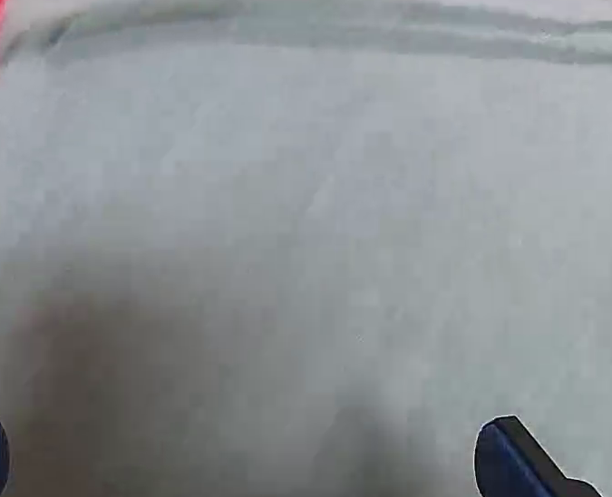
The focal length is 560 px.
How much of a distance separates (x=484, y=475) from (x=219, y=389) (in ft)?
0.247

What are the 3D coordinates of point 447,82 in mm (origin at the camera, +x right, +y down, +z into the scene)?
(62, -71, 231)

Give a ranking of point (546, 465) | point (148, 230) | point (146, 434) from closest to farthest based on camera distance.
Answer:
point (546, 465) < point (146, 434) < point (148, 230)

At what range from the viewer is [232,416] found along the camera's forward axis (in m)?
0.146

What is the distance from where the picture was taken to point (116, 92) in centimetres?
20.4

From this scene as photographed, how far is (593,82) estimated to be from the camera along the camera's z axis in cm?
25.5

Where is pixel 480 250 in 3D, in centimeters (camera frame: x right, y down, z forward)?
(6.0, 0.1, 18.7)

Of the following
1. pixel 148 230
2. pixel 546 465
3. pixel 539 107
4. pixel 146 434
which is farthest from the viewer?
pixel 539 107

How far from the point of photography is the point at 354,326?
166mm

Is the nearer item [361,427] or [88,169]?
[361,427]

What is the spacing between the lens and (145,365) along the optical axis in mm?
149

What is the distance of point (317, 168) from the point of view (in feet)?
0.642

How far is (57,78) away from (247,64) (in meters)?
0.078

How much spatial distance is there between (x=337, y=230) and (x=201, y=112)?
6.9 cm

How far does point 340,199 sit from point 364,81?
6.3 cm

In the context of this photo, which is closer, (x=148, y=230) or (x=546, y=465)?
(x=546, y=465)

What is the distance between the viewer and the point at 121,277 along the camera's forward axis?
0.532 ft

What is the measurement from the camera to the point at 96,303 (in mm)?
156

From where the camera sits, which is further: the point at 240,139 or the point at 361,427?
the point at 240,139

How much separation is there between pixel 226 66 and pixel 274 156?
0.052 meters

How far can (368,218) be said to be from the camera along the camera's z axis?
18.7 cm

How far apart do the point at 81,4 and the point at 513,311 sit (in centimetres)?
23.2

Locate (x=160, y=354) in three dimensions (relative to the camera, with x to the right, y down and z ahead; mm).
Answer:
(-40, 30, 152)
